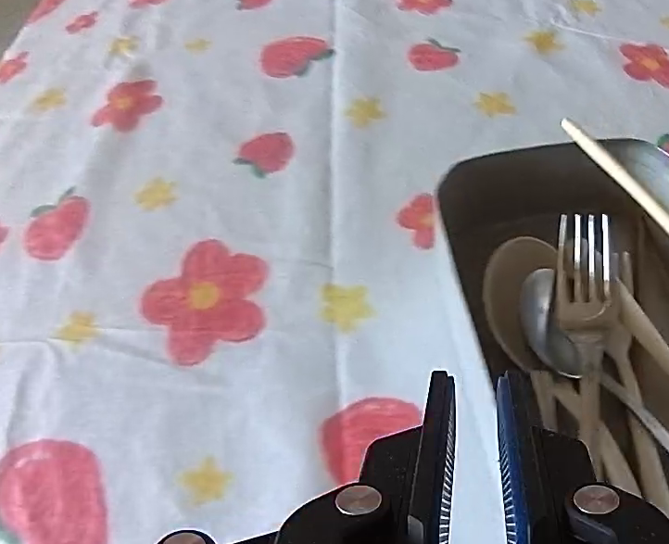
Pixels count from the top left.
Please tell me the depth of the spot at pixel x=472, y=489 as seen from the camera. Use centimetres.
Depth: 21.9 cm.
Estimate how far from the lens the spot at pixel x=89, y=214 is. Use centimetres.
That's 33.1 cm.
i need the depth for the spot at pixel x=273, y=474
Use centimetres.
The camera is 23.5 cm from the spot at pixel x=273, y=474.
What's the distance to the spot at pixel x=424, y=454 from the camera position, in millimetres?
Roughly 93 mm.
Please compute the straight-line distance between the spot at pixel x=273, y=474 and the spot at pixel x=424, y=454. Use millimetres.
approx 158 mm
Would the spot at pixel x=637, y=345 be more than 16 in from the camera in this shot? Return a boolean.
False
